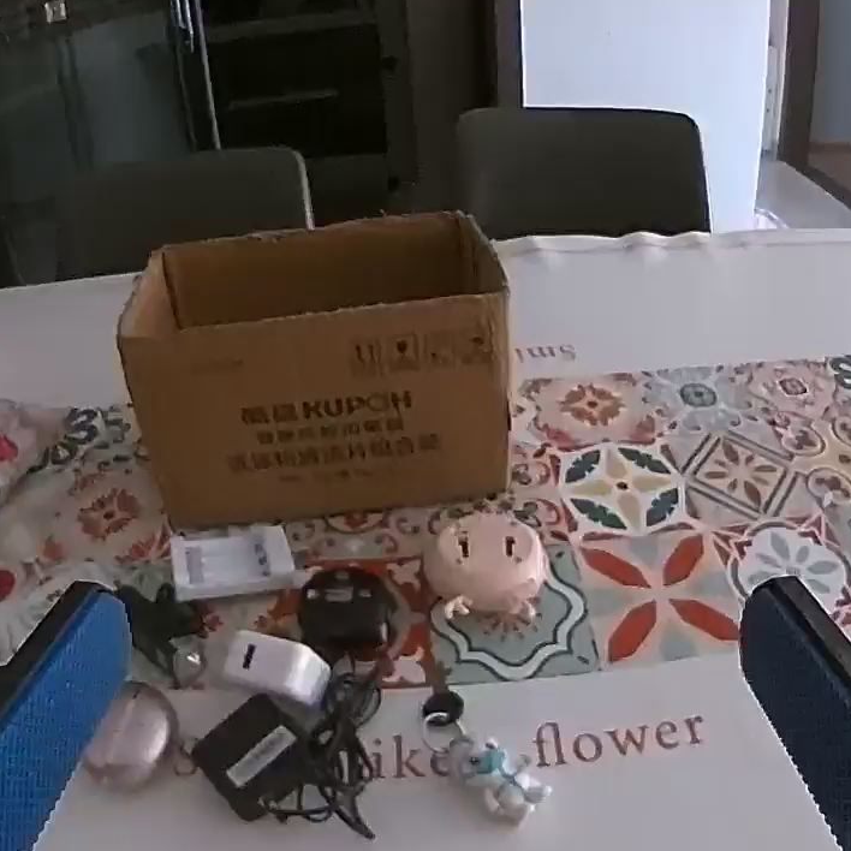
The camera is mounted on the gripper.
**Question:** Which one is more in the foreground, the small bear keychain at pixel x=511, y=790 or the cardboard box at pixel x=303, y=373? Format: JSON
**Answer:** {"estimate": "small bear keychain"}

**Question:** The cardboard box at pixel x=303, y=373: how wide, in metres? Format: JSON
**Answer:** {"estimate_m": 0.225}

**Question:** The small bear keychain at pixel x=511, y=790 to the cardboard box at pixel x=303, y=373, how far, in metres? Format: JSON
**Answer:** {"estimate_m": 0.251}

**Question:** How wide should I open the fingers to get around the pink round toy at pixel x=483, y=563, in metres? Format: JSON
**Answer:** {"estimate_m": 0.066}

